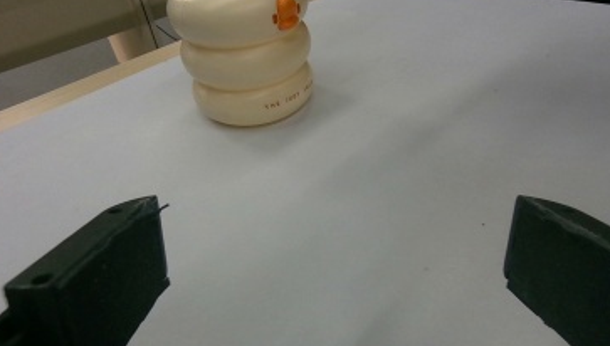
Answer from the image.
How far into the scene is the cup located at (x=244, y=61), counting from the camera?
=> Depth: 259 mm.
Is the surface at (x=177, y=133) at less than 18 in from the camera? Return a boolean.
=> True
